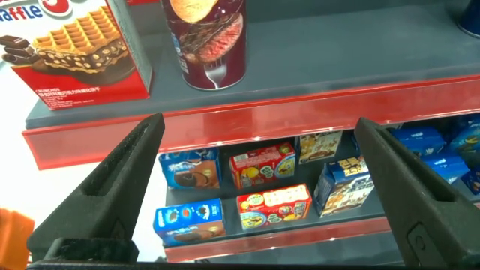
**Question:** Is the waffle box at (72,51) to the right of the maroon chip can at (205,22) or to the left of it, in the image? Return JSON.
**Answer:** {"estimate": "left"}

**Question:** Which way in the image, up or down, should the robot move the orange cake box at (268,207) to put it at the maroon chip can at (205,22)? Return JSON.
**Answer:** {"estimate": "up"}

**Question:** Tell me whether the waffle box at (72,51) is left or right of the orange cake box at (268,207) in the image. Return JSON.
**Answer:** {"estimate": "left"}

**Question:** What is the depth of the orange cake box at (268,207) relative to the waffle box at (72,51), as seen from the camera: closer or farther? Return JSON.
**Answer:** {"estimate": "farther"}

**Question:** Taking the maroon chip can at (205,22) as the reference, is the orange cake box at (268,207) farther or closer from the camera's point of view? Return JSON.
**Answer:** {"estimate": "farther"}

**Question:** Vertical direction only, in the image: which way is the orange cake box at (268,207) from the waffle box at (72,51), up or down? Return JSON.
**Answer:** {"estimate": "down"}

